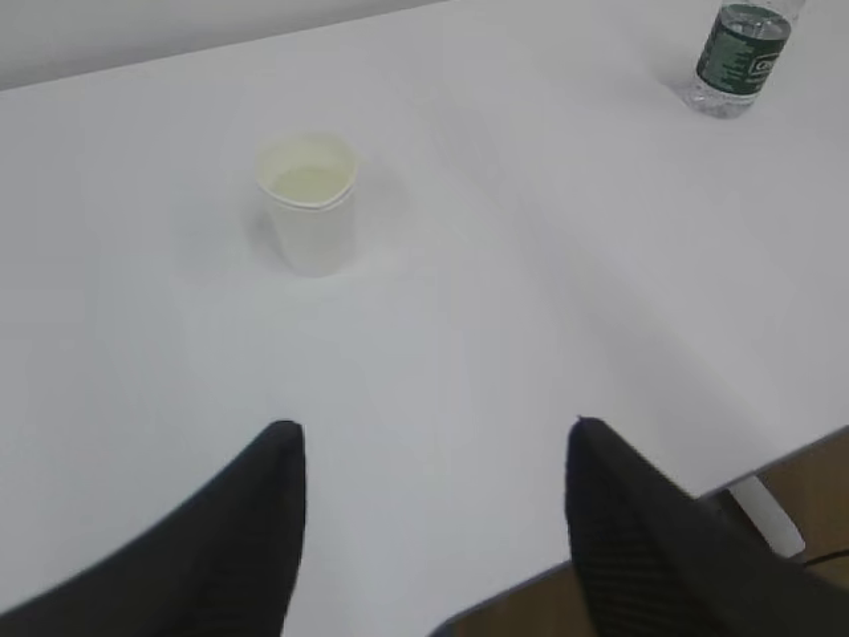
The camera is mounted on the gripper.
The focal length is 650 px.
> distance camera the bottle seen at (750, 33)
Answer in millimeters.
~529mm
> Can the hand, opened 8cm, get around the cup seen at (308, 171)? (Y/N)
Y
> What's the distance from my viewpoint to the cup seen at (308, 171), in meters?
~0.432m
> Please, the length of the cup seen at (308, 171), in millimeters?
~95mm
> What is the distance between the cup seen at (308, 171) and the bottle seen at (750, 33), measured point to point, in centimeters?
~37.5cm
